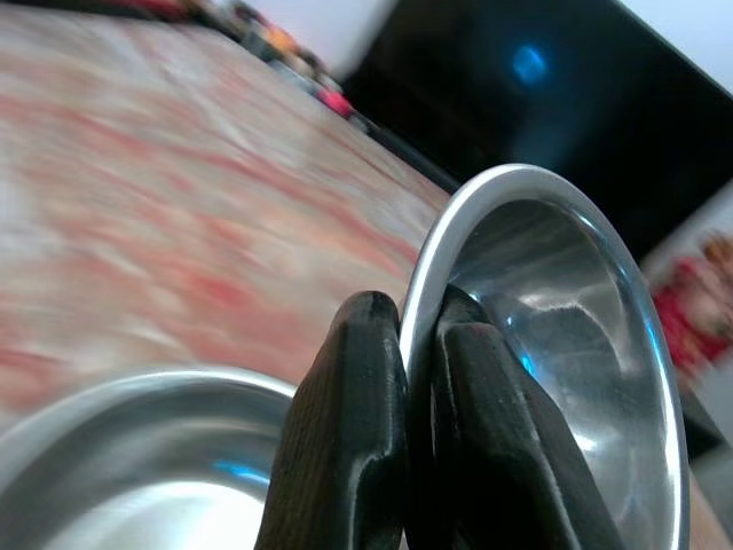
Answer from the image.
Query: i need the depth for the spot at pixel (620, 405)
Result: 15 centimetres
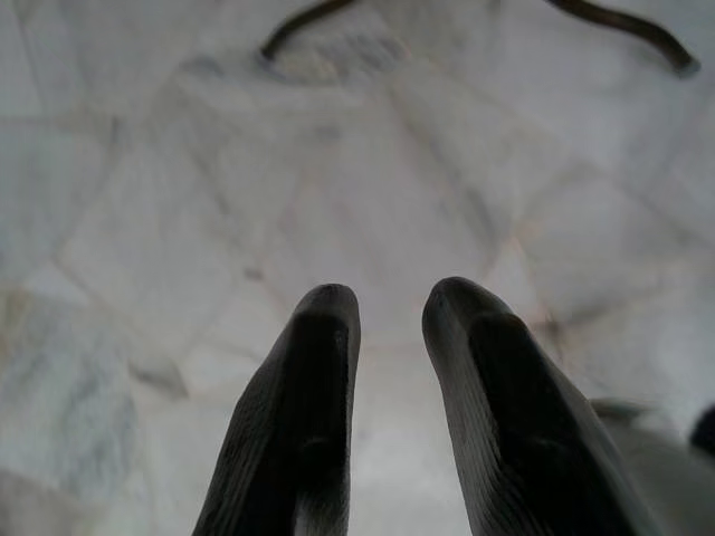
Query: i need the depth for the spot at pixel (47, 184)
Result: 85 centimetres
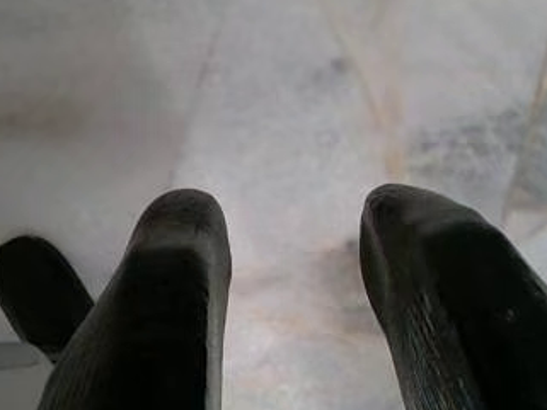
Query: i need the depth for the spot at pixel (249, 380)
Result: 67 centimetres
